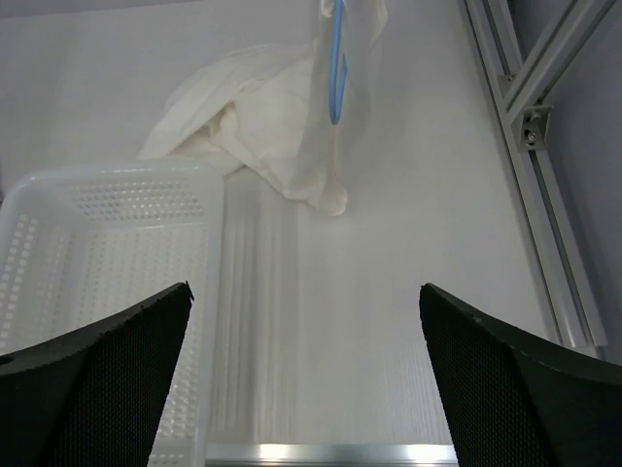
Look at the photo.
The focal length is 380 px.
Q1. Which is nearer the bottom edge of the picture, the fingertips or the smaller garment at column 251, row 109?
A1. The fingertips

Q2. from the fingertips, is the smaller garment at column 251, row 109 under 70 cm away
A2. Yes

